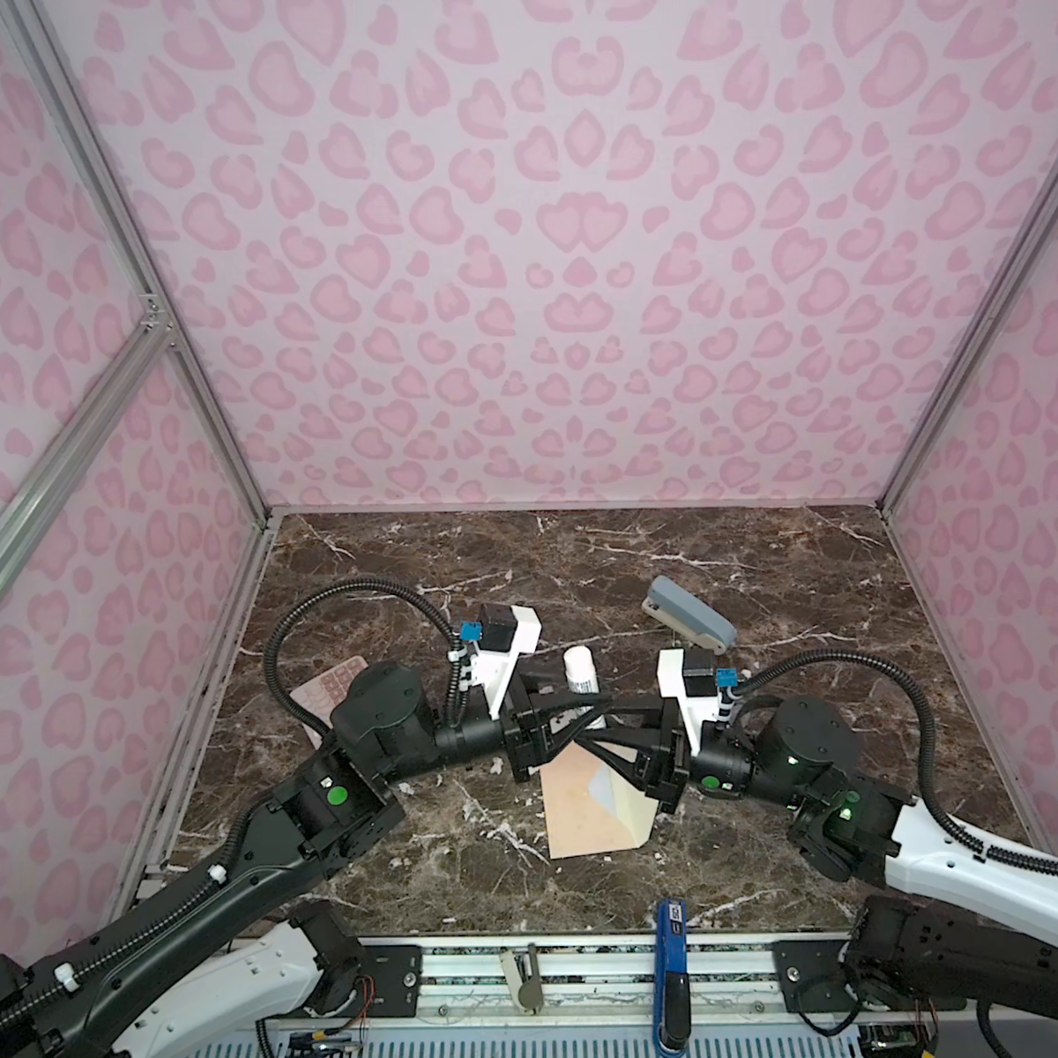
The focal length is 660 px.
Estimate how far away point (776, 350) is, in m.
1.032
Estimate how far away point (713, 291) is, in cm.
96.4
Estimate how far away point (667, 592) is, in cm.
103.4
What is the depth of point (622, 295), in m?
0.964
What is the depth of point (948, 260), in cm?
92.6
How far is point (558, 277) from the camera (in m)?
0.947
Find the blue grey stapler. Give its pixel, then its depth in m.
(666, 601), 1.032 m
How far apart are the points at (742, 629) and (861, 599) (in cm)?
21.8
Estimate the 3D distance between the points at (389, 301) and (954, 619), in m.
1.041
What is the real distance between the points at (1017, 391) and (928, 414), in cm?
15.4
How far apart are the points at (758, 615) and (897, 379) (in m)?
0.444
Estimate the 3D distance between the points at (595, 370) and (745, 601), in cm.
45.2
